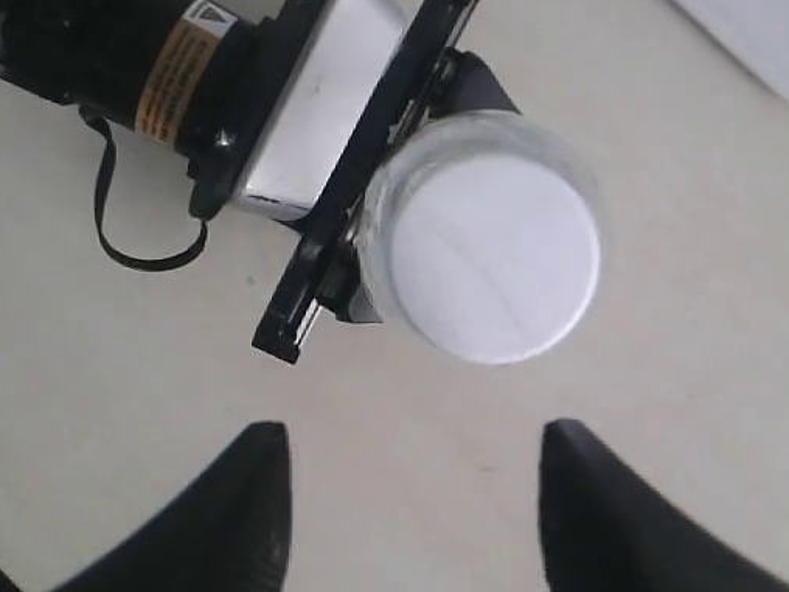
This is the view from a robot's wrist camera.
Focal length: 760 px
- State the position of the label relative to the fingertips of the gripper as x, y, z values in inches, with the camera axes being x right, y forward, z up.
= (-3.0, 6.3, 4.7)
